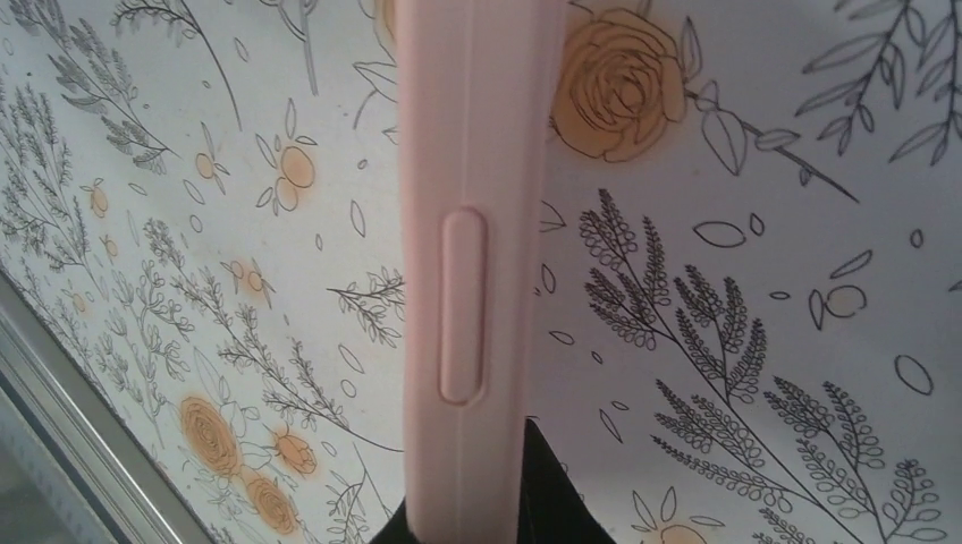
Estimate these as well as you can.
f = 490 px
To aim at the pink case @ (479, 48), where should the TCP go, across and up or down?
Left: 0.1 inches, up: 2.8 inches
